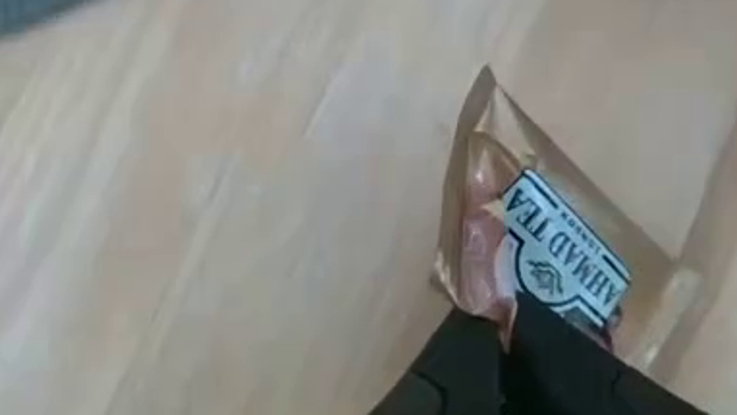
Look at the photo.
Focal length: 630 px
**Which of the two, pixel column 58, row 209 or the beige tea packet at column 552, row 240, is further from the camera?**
pixel column 58, row 209

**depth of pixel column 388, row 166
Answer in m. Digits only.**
0.127

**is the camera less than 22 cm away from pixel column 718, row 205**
Yes

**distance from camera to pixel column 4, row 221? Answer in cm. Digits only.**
13.3

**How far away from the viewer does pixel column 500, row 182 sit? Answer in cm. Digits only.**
10.4

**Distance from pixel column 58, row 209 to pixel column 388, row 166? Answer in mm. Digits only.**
67

